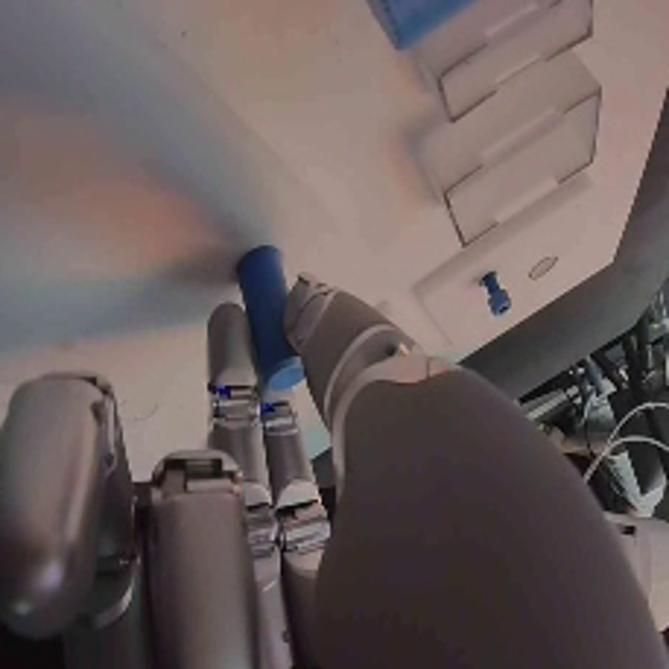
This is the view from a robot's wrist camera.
Find the distance between the small blue peg @ (x=273, y=316) and the camera. [cm] Round it. Answer in a sentence.

I'd estimate 13 centimetres.

How far apart, point to point, are the spot at (x=585, y=176) and the small blue peg @ (x=273, y=316)? [cm] Round it. Tell me briefly.

Around 18 centimetres, point to point.

How far away from the viewer does the spot at (x=194, y=153) sit? [cm] Round it. Tell me briefly.

11 centimetres or so.

How far does the camera sit from the spot at (x=509, y=150)? [cm] Round it. Tell me briefly.

Maybe 13 centimetres.

